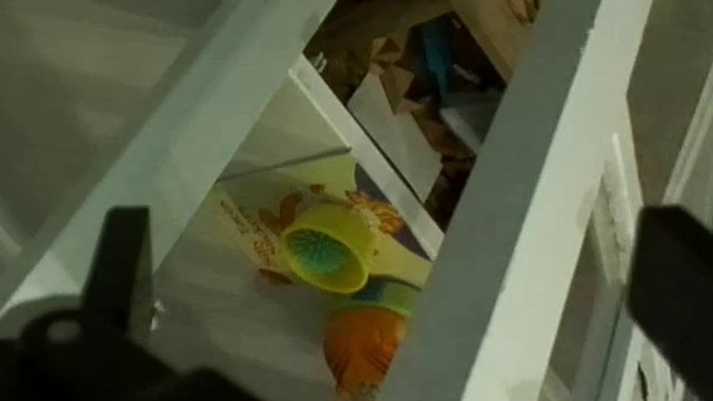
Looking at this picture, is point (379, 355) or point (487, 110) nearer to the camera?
point (379, 355)

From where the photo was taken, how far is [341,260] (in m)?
0.55

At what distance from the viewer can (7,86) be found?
598 mm

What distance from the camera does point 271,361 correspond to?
723mm

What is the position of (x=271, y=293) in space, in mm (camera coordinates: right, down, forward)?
(-62, 67, 653)

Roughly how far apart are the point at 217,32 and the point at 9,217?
1.330 ft

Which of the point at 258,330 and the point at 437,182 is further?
the point at 437,182

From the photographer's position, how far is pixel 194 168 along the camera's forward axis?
390 mm

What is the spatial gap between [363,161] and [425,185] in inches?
11.98

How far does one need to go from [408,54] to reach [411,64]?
1.0 cm

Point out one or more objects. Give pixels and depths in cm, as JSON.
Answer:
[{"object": "yellow cup", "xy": [330, 245], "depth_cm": 53.9}, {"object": "orange toy", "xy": [366, 345], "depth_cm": 57.2}]

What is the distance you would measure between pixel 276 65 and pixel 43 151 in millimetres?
278

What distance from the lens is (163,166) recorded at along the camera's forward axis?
377mm

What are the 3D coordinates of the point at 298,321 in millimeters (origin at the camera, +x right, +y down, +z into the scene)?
(-43, 88, 665)

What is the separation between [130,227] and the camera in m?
0.14

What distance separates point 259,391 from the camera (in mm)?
767

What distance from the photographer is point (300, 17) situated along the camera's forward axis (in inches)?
18.11
